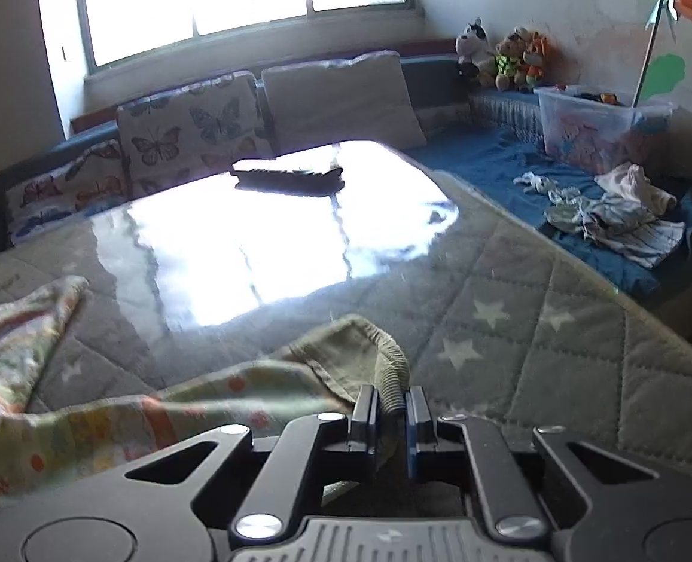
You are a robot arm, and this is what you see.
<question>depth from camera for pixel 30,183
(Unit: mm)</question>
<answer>Approx. 1519 millimetres</answer>
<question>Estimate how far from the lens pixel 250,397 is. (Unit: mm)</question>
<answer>Approx. 196 millimetres</answer>
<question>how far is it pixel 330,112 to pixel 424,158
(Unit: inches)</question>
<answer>Approx. 17.6 inches</answer>
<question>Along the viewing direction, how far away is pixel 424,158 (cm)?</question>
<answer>Approx. 156.8 centimetres</answer>
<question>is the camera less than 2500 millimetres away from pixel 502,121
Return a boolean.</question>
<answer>True</answer>
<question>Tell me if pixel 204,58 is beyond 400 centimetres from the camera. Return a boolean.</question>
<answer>False</answer>
